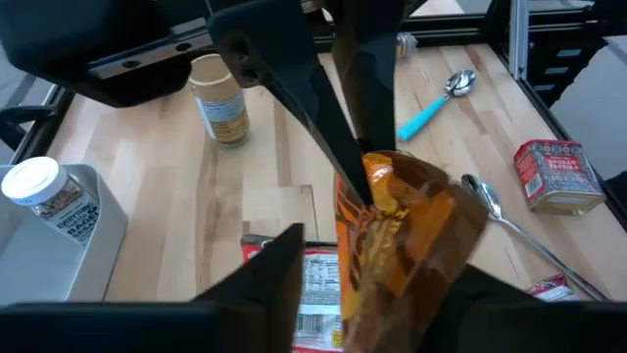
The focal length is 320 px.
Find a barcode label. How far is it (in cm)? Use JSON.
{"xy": [534, 184], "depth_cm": 37.9}
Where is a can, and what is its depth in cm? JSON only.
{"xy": [217, 91], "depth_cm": 36.2}
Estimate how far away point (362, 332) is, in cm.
9.1
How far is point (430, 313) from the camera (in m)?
0.071
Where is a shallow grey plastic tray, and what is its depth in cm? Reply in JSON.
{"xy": [55, 270], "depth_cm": 33.9}
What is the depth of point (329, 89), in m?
0.110
